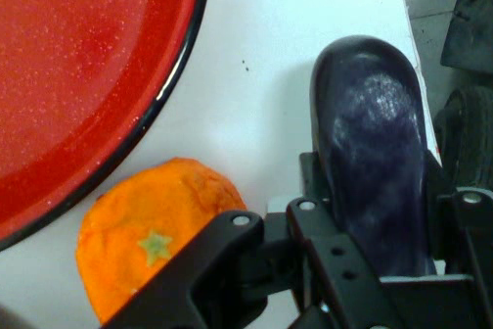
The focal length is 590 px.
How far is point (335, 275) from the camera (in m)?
0.11
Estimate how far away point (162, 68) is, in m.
0.21
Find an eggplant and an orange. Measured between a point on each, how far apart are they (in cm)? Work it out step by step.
Eggplant: at (375, 157), depth ~ 16.8 cm
Orange: at (150, 241), depth ~ 17.8 cm
Offset across the image ~ 7.1 cm
Depth offset = 17.8 - 16.8 = 1.0 cm
Distance = sqrt(offset across the image**2 + depth offset**2) = sqrt(7.1**2 + 1.0**2) = 7.2 cm
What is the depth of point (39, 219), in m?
0.20
